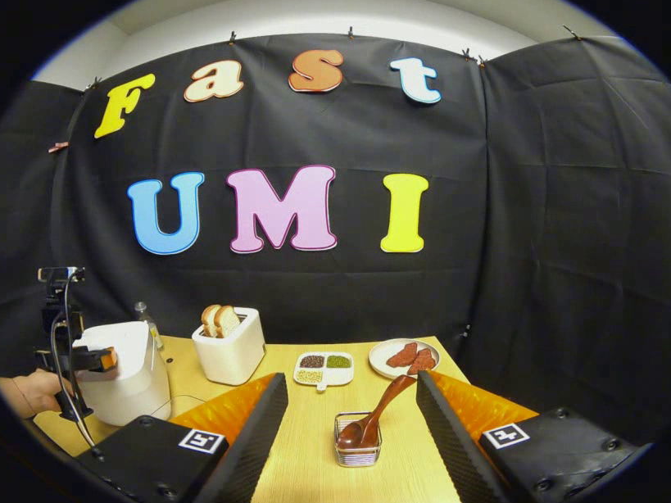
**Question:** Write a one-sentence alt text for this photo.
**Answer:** A gripper reaches over a wooden table set with food and kitchen items, in front of a black curtain with colourful letters spelling "Fast UMI".

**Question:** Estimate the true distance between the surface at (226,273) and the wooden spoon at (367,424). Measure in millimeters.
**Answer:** About 705 mm apart.

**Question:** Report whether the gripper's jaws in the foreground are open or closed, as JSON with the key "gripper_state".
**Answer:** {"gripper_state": "open"}

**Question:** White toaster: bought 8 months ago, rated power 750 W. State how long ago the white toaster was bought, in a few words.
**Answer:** 8 months ago

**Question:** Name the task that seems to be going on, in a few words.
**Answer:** Handling kitchen items with a gripper

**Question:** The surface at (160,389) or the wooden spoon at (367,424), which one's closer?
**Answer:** Looks like the wooden spoon at (367,424).

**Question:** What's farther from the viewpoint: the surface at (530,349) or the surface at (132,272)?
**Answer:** The more distant is the surface at (132,272).

